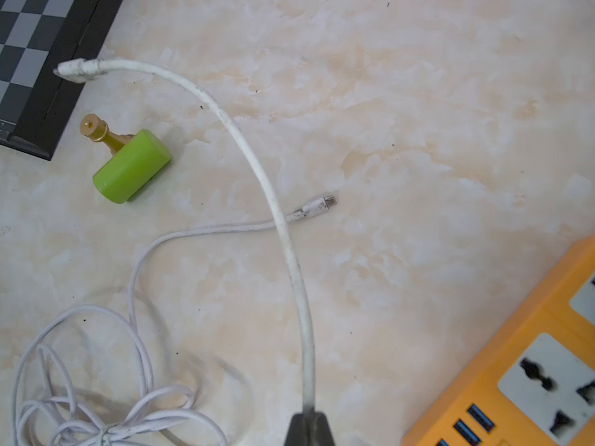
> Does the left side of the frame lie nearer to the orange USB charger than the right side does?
No
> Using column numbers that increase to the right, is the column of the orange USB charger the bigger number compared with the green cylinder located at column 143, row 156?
Yes
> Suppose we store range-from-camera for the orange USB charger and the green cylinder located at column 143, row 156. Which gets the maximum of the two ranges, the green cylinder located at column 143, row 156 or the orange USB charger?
The green cylinder
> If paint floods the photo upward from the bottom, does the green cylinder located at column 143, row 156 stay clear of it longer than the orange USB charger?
Yes
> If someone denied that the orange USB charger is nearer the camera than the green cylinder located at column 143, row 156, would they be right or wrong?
Wrong
